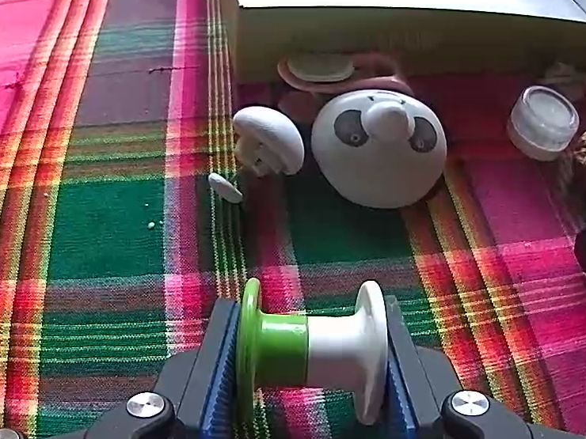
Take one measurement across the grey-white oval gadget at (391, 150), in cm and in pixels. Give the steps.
True size ≈ 4.4 cm
Edges: (311, 142), (445, 156)
Size in pixels = sqrt((445 - 311)^2 + (156 - 142)^2) = 135 px
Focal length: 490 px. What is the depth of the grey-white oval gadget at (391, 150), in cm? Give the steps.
Depth = focal length * true size / size in pixels = 490 * 4.4 / 135 = 16.0 cm
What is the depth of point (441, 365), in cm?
8.8
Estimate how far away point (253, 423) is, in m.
0.111
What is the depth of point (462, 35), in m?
0.185
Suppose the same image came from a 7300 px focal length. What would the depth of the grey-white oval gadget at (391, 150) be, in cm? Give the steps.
Depth = focal length * true size / size in pixels = 7300 * 4.4 / 135 = 237.9 cm
